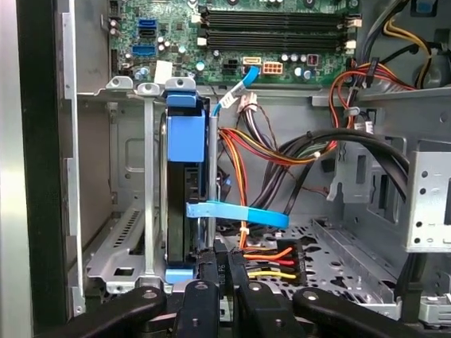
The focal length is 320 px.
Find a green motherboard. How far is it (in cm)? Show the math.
Pixel: (215, 16)
Opposite edges: (110, 21), (350, 21)
Size in the image = 350 - 110 = 240 px
Physical size ≈ 23.7 cm
Depth = focal length × physical size / size in the image = 320 × 23.7 / 240 = 31.6 cm
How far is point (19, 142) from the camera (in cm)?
35.2
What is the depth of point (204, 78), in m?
0.327
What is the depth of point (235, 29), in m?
0.317
